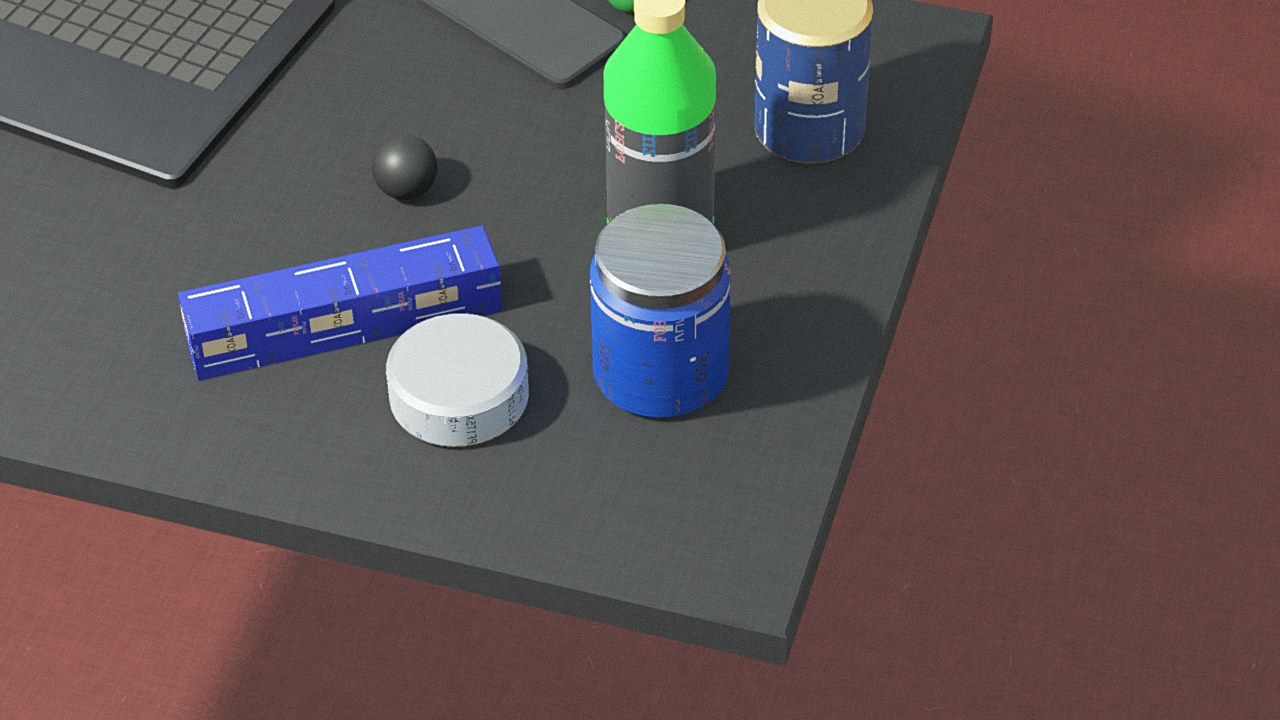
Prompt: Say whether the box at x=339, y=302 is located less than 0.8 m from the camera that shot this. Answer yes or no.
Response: no

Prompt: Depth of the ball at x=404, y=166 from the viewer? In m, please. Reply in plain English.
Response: Around 1.83 m.

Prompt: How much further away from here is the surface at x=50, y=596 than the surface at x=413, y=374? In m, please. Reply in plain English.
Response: The surface at x=50, y=596 is farther by 1.13 m.

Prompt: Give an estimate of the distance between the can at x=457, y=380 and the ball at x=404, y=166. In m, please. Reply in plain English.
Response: I get 0.19 m.

